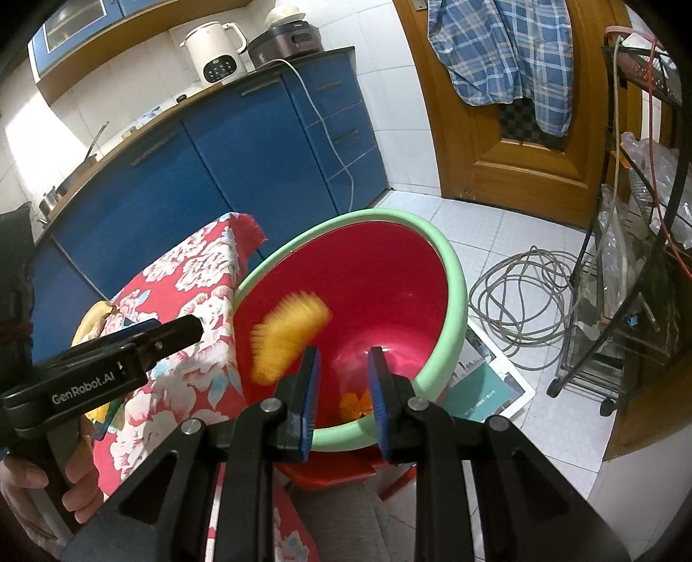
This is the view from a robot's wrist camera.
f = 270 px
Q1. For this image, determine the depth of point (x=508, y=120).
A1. About 26.8 inches.

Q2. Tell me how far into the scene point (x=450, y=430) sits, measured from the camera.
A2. About 2.5 inches from the camera.

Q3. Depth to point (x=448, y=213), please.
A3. 42.4 inches or so.

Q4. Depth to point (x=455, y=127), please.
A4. I'd estimate 32.8 inches.

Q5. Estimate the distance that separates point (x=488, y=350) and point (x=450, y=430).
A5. Around 15.3 inches.

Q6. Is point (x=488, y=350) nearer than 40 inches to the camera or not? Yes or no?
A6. Yes.

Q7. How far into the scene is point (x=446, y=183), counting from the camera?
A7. Point (x=446, y=183) sits about 42.3 inches away.

